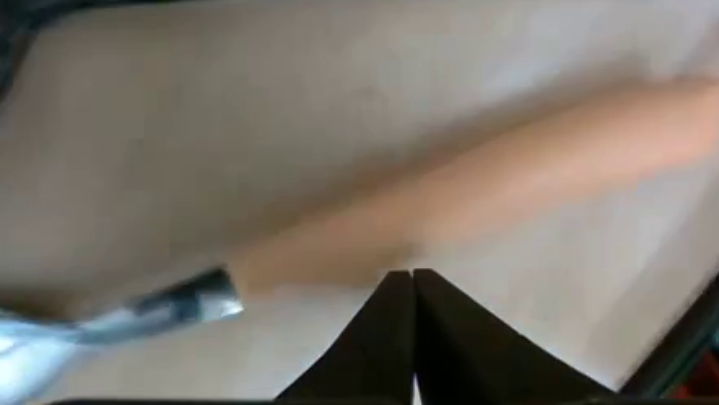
Which is closer: the point at [135, 191], the point at [524, 306]?

The point at [135, 191]

From where this photo was taken, how far away is the point at [526, 104]?

93 mm

How distant is the point at [87, 309] from the fork seen at [318, 256]?

36 mm

the camera and the point at [87, 309] less than 100 mm apart? Answer yes or no.

Yes

Determine whether the point at [607, 267] or the fork seen at [318, 256] is closer to the camera.

The fork seen at [318, 256]

What depth would a depth sensor at the camera report for the point at [693, 160]?

107 mm

